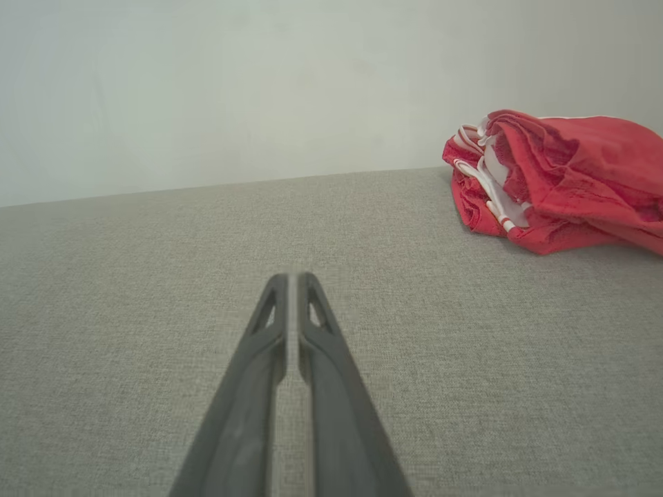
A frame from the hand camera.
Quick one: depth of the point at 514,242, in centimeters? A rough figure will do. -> 26 cm
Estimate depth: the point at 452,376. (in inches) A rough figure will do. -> 7 in
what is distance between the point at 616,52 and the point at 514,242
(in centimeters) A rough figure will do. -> 49 cm
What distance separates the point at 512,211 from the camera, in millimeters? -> 269 mm
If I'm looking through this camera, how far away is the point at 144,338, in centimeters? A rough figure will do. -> 20 cm
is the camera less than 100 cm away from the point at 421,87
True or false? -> True
